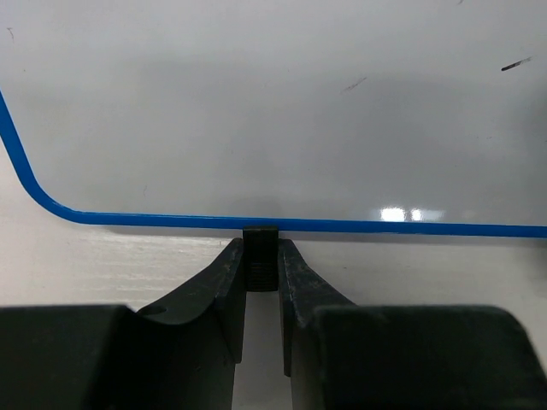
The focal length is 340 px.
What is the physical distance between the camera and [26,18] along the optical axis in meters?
0.164

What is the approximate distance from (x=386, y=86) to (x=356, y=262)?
0.291 ft

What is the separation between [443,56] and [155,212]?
0.162 m

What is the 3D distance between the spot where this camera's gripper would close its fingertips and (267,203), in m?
0.020

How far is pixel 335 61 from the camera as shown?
0.167 m

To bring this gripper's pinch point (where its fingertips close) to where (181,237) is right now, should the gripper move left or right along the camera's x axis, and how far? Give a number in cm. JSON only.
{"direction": "left", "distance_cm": 3.7}

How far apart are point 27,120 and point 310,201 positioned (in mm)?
140

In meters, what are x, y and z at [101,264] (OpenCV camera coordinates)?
(-0.079, 0.025, 0.150)

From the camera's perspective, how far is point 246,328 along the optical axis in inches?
3.69

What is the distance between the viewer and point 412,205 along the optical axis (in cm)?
15.8

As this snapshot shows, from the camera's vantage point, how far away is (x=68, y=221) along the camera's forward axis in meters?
0.152

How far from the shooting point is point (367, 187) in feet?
0.519

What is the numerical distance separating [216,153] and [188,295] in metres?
0.089

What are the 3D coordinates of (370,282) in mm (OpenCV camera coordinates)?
(43, 33, 152)

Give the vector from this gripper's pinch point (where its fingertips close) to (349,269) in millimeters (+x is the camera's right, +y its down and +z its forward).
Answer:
(40, 11, 3)

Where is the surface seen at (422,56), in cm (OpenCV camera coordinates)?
(7.5, -7.8, 16.8)

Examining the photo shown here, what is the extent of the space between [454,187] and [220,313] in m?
0.136

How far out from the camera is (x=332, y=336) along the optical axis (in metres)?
0.031

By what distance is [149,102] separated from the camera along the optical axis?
16.1 centimetres

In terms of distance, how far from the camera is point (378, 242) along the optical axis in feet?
0.509

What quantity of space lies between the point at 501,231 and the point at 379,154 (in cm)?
6.8

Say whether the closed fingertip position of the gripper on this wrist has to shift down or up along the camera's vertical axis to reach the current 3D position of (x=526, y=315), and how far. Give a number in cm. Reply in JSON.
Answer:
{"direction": "down", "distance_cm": 3.3}
